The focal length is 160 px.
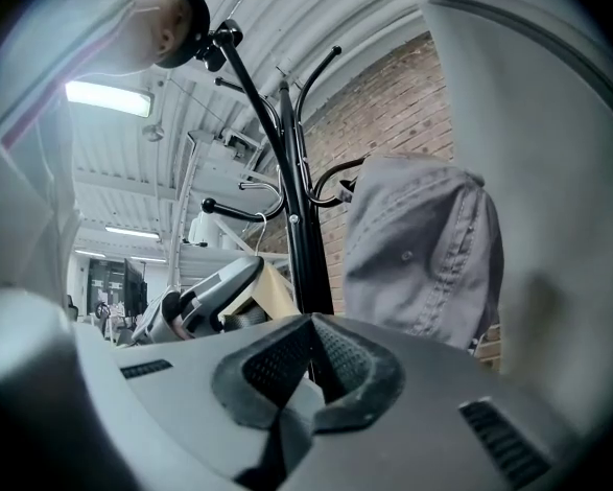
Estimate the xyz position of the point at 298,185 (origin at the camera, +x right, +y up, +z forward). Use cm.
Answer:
(-1.2, 8.7, 22.1)

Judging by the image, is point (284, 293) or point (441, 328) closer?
point (441, 328)

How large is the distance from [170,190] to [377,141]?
2936 millimetres

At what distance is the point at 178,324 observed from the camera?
13.8 cm

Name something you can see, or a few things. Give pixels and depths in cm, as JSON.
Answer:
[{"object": "grey shirt", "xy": [425, 246], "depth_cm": 7.6}]

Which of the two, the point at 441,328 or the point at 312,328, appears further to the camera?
the point at 312,328

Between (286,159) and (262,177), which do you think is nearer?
(286,159)

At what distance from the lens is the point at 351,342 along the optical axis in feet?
0.236

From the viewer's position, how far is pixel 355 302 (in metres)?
0.104

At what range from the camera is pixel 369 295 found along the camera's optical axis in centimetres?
9.8

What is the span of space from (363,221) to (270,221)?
1282mm

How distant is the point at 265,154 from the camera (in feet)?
5.137

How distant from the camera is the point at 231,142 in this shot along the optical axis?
127.2cm

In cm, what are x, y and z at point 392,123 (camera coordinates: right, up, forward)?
(41.4, 58.7, 58.7)

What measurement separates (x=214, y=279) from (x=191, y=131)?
6.087 feet

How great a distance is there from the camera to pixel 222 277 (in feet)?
0.490

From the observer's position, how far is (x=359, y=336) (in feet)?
0.247

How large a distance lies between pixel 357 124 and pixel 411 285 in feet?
3.260
